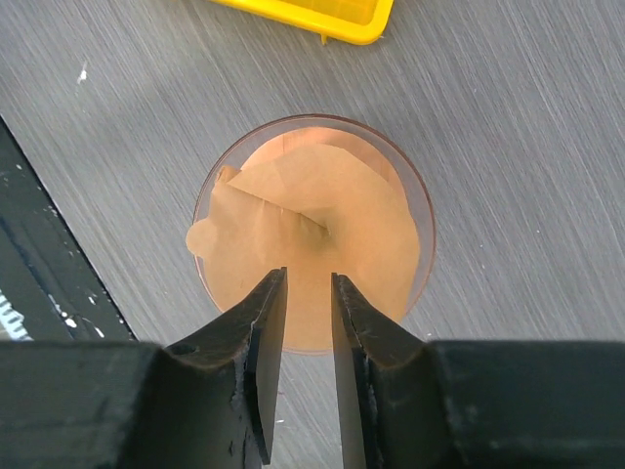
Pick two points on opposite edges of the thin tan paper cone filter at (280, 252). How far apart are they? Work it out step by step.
Real size ≈ 9.5 cm
Edges: (208, 284), (406, 199)
Apparent size = √((406 − 208)² + (284 − 199)²) = 215 px
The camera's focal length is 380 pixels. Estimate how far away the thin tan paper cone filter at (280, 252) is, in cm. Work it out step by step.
Distance from the camera = focal length × real size ÷ apparent size = 380 × 9.5 ÷ 215 = 16.8 cm
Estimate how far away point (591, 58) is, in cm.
35.8
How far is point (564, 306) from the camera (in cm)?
39.6
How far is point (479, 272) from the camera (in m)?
0.39
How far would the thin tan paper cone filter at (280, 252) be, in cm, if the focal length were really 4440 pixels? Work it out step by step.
Distance from the camera = focal length × real size ÷ apparent size = 4440 × 9.5 ÷ 215 = 196.2 cm
